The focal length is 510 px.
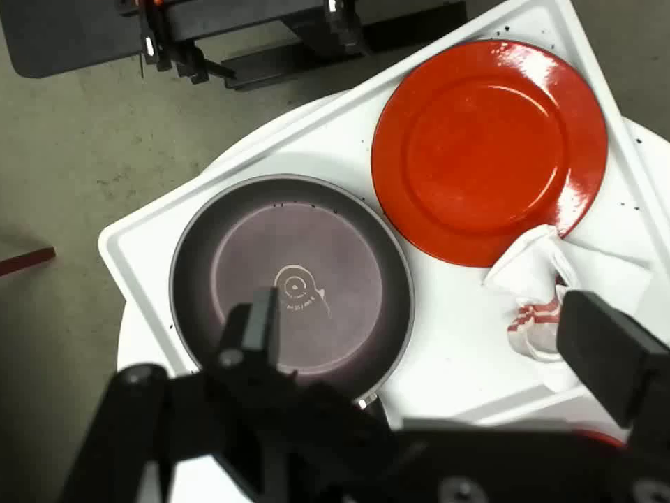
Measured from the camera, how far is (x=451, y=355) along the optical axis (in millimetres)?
669

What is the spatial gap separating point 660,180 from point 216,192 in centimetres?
52.4

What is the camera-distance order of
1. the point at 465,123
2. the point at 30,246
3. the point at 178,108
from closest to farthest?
the point at 465,123 < the point at 178,108 < the point at 30,246

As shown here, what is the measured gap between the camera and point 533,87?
1.854 ft

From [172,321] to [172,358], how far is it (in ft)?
0.179

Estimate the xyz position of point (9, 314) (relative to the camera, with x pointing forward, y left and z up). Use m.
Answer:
(1.763, 1.140, -0.221)

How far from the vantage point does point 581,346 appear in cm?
14.9

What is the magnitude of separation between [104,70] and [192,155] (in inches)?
14.30

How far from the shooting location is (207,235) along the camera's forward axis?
0.653 metres

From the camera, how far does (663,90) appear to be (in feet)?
4.061

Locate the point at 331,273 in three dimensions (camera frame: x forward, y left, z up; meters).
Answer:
(0.665, 0.005, -0.029)

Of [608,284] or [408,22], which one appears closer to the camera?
[608,284]

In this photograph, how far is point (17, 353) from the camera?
70.53 inches

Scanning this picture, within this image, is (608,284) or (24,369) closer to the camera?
(608,284)

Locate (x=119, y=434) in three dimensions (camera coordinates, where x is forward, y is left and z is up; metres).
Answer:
(0.091, 0.039, -0.033)

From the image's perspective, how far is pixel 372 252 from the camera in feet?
2.111

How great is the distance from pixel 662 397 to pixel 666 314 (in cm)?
60.3

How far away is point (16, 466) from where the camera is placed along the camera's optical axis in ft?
6.237

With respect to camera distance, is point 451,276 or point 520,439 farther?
point 451,276

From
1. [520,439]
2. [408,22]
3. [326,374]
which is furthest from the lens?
[408,22]

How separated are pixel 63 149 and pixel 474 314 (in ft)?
4.757

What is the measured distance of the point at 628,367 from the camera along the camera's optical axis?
0.423 feet

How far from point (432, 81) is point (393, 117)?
0.057 m
